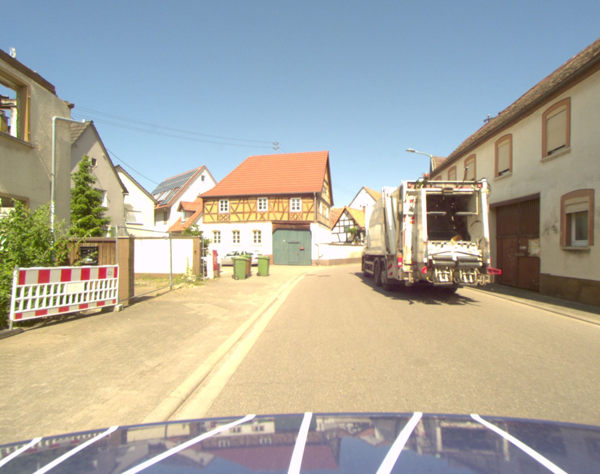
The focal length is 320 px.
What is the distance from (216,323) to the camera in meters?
7.30

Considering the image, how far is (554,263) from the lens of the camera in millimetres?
9390

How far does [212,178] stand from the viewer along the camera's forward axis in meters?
44.5

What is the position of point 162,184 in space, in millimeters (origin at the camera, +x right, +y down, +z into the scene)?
(-21069, -8006, 50969)

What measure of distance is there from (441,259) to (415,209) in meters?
1.52

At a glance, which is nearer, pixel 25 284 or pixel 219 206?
pixel 25 284

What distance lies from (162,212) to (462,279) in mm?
41842

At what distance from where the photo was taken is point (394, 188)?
10.5 m

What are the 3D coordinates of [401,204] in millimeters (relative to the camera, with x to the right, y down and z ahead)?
(2976, -936, 9412)

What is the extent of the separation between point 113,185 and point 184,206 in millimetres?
18005

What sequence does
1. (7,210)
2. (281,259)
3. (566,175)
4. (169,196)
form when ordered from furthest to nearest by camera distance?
(169,196)
(281,259)
(566,175)
(7,210)

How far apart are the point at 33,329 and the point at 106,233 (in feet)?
38.7

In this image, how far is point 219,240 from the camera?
102 feet

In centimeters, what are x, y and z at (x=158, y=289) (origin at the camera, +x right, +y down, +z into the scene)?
(-524, 197, 1213)

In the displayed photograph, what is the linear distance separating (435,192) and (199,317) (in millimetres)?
6312

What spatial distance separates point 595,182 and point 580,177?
493mm

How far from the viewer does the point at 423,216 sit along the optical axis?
26.7 feet

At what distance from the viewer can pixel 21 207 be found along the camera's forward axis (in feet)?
24.0

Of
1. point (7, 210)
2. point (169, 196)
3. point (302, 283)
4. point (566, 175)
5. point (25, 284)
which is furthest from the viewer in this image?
point (169, 196)

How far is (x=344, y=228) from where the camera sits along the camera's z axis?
36295 mm

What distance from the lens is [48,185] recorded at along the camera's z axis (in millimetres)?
8007

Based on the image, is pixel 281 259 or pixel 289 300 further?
pixel 281 259

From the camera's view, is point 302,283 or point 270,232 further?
point 270,232
